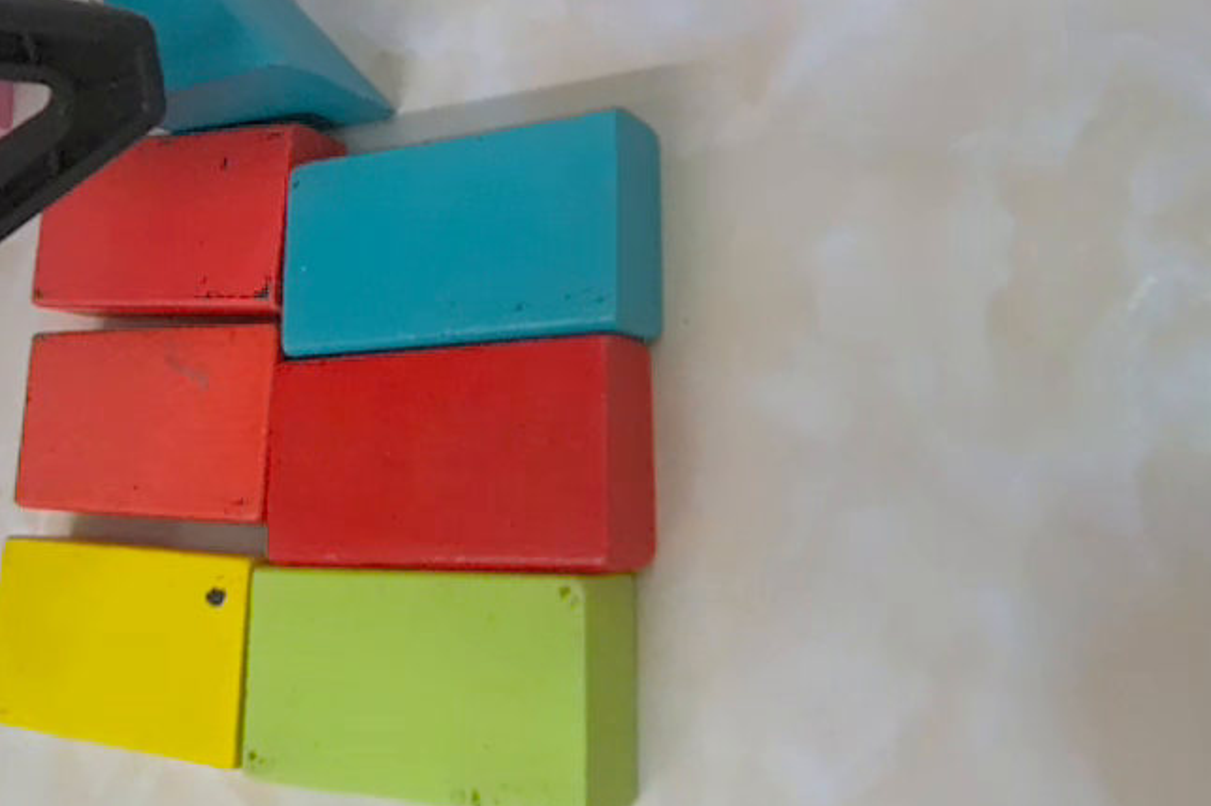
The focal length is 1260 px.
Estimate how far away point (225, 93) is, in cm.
20.7
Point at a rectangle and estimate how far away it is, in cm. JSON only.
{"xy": [492, 234], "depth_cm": 18.7}
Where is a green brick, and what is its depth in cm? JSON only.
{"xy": [428, 688], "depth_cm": 18.0}
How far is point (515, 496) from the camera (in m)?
0.178
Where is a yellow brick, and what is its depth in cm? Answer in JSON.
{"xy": [115, 658], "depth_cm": 21.1}
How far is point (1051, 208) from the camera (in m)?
0.162
